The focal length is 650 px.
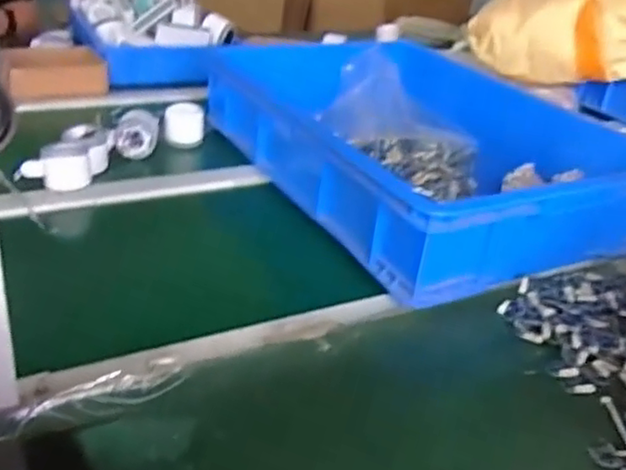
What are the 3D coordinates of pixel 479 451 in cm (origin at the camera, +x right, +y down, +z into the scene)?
(13.9, 18.1, 54.6)

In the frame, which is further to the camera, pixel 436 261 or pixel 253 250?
pixel 253 250

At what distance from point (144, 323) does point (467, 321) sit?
1.295 feet

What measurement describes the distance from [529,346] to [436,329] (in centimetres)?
9.7

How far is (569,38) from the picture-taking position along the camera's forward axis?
1.18m

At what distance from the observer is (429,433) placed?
54.9 centimetres

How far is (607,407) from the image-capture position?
59.4cm

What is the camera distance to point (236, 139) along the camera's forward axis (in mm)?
978

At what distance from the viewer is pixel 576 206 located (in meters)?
0.69

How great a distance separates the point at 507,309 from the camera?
2.274 feet

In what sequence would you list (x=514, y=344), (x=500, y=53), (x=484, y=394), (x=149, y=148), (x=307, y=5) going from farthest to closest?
(x=307, y=5) → (x=500, y=53) → (x=149, y=148) → (x=514, y=344) → (x=484, y=394)

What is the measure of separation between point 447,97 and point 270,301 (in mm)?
418

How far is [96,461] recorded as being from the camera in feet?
1.57

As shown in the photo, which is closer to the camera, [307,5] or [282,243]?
[282,243]

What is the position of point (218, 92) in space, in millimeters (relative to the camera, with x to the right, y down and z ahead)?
(-153, -231, 1041)

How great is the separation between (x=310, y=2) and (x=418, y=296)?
2196 millimetres

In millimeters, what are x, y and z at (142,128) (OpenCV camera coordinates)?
(-248, -155, 932)

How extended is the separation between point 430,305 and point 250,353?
7.90 inches

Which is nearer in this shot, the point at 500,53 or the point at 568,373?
the point at 568,373

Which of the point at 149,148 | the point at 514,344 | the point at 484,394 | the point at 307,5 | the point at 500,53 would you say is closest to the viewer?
the point at 484,394

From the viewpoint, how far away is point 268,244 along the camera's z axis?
0.97m

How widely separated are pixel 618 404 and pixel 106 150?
26.67 inches

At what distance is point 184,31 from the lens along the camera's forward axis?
1.20 meters
